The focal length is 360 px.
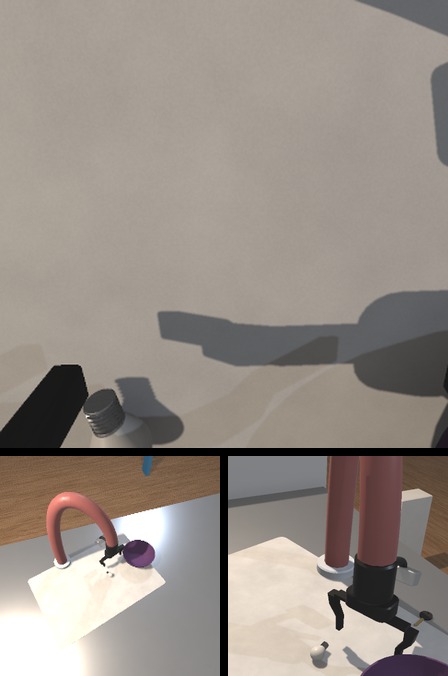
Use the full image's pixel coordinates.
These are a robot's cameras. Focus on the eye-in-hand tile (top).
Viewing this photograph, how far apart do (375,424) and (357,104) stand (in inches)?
5.40

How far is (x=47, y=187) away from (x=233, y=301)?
7.3cm

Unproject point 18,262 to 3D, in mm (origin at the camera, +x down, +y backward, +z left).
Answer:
(13, -135, 70)

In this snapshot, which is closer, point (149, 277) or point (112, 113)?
point (112, 113)

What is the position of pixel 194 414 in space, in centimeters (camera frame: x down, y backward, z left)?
(8.2, -15.8, 1.2)

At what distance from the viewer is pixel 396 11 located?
96mm

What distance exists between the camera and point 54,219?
128 millimetres

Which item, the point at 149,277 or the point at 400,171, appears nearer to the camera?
the point at 400,171

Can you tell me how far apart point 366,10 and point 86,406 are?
0.524 ft

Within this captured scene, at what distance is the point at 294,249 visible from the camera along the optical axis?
126 millimetres

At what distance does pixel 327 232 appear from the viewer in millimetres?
122

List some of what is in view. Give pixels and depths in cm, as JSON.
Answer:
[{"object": "bulb", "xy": [113, 423], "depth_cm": 14.1}]

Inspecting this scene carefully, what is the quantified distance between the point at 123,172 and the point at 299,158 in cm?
5.6

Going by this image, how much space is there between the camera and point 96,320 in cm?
14.2

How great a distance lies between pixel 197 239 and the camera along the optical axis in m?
0.127

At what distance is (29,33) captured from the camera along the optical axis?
0.107 meters

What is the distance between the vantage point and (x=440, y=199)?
0.115 m
